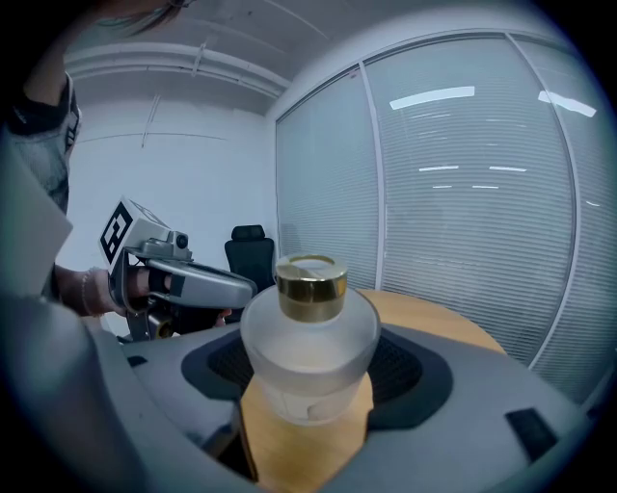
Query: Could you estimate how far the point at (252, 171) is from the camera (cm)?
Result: About 151.4 cm
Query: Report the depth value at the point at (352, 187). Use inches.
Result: About 35.3 in
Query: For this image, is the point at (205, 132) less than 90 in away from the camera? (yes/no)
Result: Yes
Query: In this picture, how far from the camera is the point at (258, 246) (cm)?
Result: About 150.6 cm
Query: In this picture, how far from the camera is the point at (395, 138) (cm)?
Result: About 63.6 cm
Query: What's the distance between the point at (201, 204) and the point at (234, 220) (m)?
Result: About 0.376 m
